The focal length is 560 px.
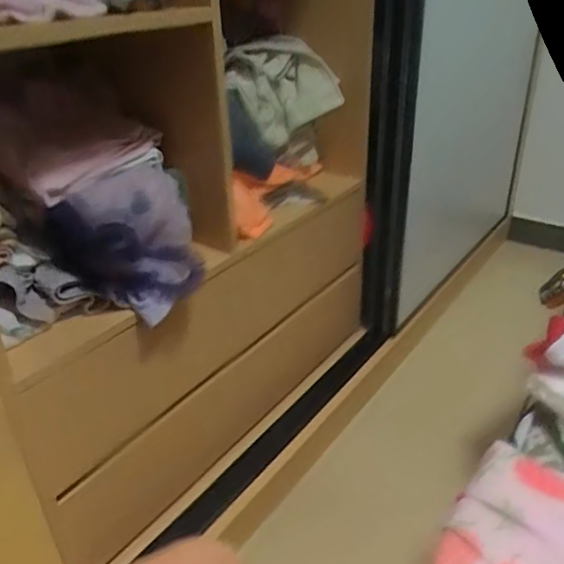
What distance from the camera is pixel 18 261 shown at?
29.16 inches

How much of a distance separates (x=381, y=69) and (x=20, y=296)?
31.43 inches

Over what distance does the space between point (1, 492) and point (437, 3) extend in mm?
1239

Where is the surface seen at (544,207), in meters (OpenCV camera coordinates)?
(0.977, -0.277, 2.065)

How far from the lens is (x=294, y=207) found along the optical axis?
1123 millimetres

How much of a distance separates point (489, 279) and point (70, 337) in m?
1.566

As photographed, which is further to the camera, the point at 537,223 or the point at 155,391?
the point at 537,223

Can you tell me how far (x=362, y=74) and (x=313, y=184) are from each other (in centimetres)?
23.7

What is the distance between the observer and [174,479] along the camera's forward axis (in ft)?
3.113

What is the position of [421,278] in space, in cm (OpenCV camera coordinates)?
(38.5, -0.8, 153.4)

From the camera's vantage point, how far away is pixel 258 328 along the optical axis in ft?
3.487

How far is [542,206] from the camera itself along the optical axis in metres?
2.059

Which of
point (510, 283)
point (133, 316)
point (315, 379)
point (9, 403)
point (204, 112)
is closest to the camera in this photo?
point (9, 403)

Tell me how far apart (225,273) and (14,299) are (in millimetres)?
336

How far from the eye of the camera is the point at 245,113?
1.039 meters

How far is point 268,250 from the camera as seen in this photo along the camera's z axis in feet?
3.372

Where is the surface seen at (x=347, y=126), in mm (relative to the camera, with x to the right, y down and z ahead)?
(138, -330, 1178)

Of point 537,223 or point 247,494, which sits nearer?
point 247,494

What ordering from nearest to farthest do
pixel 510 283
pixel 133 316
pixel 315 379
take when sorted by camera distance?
pixel 133 316, pixel 315 379, pixel 510 283

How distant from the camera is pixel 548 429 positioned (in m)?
0.578

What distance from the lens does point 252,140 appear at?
105.1 centimetres

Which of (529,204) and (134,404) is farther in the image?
(529,204)

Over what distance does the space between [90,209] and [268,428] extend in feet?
2.062
